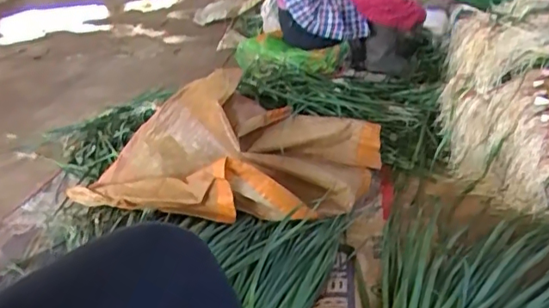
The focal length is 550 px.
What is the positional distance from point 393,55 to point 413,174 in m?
0.750

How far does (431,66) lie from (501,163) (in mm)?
811

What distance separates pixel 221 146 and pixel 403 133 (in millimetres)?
470

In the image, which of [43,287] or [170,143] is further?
[170,143]

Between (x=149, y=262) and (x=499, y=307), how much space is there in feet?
1.875

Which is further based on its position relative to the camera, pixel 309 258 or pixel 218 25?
pixel 218 25

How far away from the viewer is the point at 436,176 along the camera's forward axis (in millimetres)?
1272

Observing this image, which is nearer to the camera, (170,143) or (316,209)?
(316,209)

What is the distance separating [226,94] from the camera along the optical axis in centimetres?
124.6

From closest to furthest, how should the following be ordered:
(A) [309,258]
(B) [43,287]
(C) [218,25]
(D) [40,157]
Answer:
(B) [43,287] < (A) [309,258] < (D) [40,157] < (C) [218,25]

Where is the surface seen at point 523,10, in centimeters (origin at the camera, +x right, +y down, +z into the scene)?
(42.0, -24.2, 92.0)

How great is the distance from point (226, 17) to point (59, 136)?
1.406 metres

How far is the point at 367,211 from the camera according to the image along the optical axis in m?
1.184

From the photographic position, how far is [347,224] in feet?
3.715

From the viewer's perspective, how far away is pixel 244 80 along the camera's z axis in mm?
1423

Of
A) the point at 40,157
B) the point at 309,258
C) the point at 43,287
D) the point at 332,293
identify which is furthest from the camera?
the point at 40,157

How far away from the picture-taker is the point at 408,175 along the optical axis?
1.278 metres

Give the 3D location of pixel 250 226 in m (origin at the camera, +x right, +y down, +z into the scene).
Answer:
(-0.048, 0.148, 1.112)

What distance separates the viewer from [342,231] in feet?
3.633

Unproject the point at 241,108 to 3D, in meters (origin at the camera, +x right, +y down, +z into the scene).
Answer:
(-0.088, -0.120, 1.453)

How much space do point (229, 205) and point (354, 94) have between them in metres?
0.549

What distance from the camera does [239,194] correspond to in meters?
1.151

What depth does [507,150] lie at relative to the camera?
41.76 inches
